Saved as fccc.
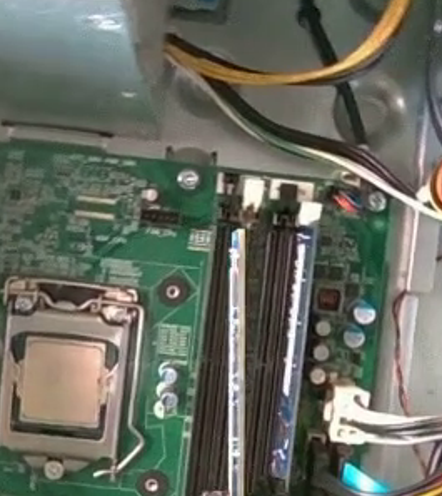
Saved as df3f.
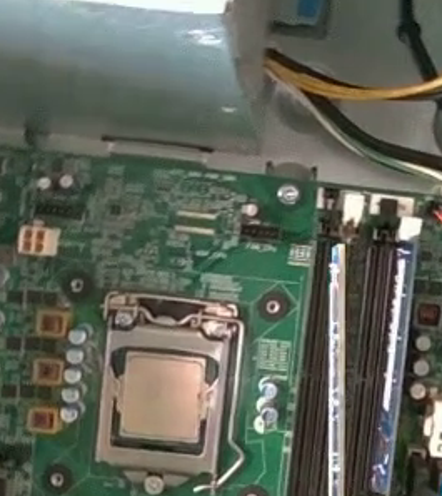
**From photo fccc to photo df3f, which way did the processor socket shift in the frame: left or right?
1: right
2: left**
1

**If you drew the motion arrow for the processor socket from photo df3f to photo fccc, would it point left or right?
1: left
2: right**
1

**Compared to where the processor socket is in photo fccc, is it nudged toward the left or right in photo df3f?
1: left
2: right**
2

